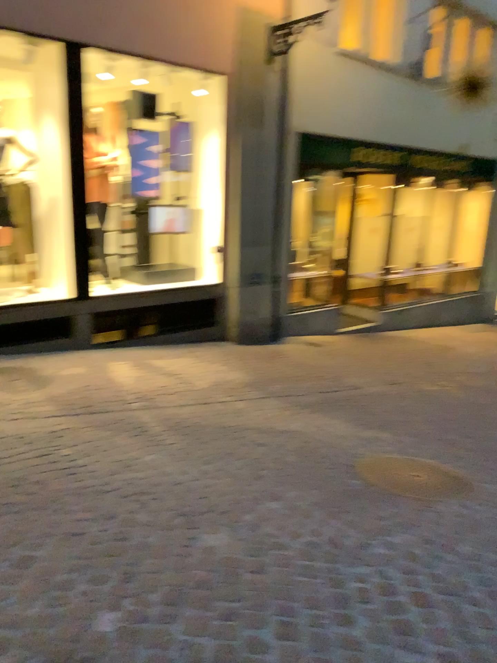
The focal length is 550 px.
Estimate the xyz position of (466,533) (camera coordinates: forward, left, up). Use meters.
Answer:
(2.61, -1.04, -0.99)

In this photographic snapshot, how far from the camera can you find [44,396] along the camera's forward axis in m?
4.14

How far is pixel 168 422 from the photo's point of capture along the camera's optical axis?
3867 mm

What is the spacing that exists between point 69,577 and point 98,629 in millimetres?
316

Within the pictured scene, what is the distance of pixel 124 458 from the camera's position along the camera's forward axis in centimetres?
315

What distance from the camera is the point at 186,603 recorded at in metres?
1.92

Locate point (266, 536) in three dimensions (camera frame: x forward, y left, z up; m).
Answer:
(2.42, -0.08, -0.94)

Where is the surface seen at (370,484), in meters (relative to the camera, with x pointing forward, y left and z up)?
(3.11, -0.69, -0.91)

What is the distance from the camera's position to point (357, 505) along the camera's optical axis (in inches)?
111

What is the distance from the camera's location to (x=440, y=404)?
4.94 meters

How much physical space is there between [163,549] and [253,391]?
273 centimetres

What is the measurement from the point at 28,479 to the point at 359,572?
5.46 feet

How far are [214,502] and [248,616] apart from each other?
843mm

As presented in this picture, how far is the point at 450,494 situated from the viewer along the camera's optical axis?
3.07 meters

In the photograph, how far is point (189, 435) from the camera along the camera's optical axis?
12.0 feet

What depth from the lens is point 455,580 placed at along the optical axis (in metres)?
2.21

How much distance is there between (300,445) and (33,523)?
1824 mm
